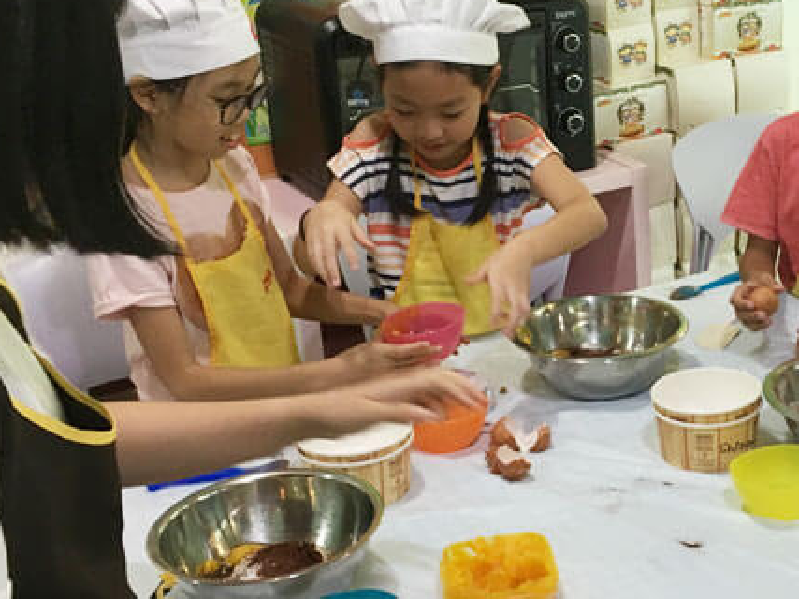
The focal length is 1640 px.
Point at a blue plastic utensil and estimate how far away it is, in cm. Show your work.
Position in the image: (221, 474)
Opposite edges: (148, 487), (285, 463)
Span in pixels = √((285 - 148)² + (487 - 463)²) = 139 px
Actual span ≈ 15.8 cm
Distance = focal length · actual span / span in pixels = 1640 · 15.8 / 139 = 186.4 cm
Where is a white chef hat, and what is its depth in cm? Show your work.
Position in the image: (431, 19)
Opposite edges: (339, 12), (526, 27)
Span in pixels = √((526 - 339)² + (27 - 12)²) = 188 px
Actual span ≈ 25.4 cm
Distance = focal length · actual span / span in pixels = 1640 · 25.4 / 188 = 221.6 cm
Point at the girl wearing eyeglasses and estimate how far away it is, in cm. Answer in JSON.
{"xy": [212, 206], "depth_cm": 217.5}
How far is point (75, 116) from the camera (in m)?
1.389
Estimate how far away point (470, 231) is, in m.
2.358
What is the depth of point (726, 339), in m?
2.122
